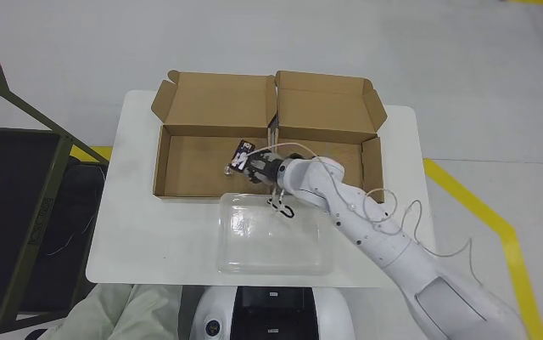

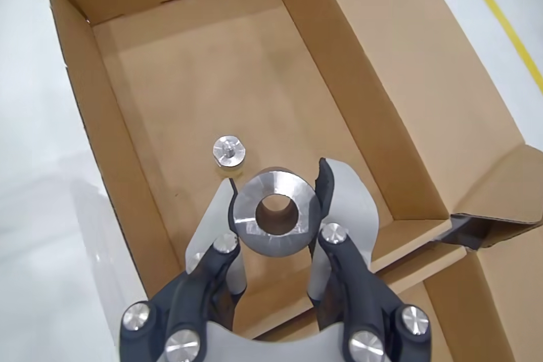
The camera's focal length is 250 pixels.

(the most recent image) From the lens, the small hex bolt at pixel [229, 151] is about 19 centimetres away.
